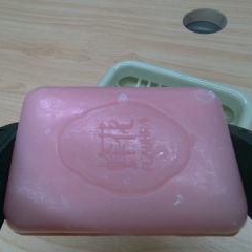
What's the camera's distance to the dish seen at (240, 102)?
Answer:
17.0cm
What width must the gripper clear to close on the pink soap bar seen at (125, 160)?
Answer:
4.9cm
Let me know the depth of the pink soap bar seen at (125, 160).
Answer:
7.3cm
